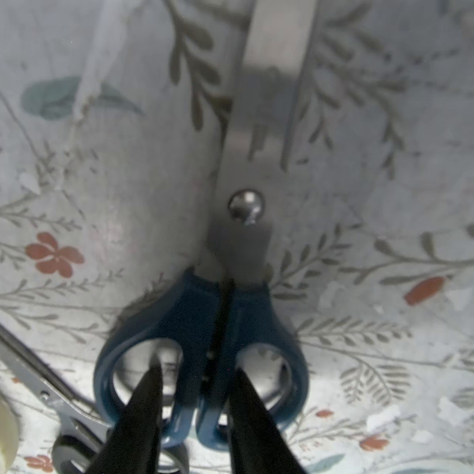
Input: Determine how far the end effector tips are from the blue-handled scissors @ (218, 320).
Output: About 1.2 in from the blue-handled scissors @ (218, 320).
